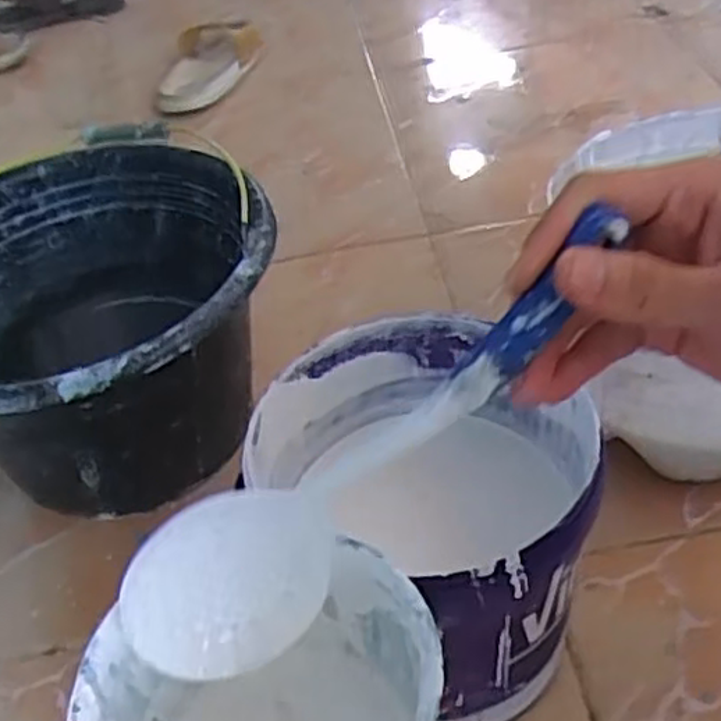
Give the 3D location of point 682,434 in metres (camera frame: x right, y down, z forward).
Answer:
(0.212, 0.049, 0.585)

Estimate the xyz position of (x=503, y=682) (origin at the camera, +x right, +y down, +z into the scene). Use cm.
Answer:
(7.9, 17.7, 49.7)

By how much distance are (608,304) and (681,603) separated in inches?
14.30

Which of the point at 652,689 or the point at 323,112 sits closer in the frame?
the point at 652,689

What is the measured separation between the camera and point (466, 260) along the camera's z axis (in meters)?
0.889

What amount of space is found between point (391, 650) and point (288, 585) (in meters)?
0.062

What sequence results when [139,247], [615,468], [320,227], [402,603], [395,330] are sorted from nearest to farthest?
[402,603] → [395,330] → [615,468] → [139,247] → [320,227]

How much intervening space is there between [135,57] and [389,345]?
110.1cm

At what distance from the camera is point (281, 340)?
83.0 centimetres

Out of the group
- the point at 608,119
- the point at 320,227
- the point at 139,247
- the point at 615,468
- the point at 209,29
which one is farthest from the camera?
the point at 209,29

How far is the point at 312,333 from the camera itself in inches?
33.20

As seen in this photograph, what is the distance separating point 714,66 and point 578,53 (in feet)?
0.592

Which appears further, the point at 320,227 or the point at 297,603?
the point at 320,227

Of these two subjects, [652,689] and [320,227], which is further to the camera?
[320,227]

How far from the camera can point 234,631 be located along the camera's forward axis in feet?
1.260

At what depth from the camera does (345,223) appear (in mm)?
946

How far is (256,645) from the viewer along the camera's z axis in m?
0.389

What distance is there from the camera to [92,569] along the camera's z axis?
2.175ft

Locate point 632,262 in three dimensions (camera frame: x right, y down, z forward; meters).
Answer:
(0.092, -0.033, 0.297)

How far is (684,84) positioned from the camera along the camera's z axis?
43.76 inches

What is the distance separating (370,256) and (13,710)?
523mm

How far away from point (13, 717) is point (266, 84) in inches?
34.14

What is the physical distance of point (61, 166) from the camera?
2.448 ft
